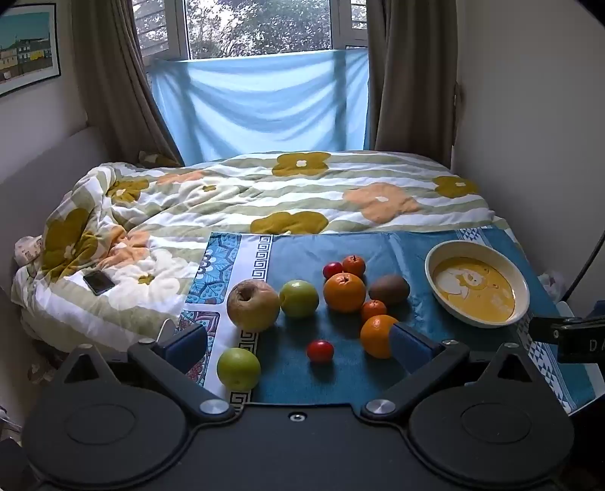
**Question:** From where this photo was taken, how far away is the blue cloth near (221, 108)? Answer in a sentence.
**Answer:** The blue cloth near (221, 108) appears at a camera distance of 149.1 cm.

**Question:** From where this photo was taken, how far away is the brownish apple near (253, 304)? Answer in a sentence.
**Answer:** The brownish apple near (253, 304) appears at a camera distance of 35.6 cm.

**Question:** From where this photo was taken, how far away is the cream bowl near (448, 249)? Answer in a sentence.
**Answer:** The cream bowl near (448, 249) appears at a camera distance of 46.8 cm.

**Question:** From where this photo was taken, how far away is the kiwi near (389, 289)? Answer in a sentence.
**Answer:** The kiwi near (389, 289) appears at a camera distance of 39.8 cm.

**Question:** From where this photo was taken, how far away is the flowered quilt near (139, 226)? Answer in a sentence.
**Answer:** The flowered quilt near (139, 226) appears at a camera distance of 100.8 cm.

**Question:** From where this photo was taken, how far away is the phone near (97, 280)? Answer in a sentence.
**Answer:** The phone near (97, 280) appears at a camera distance of 76.3 cm.

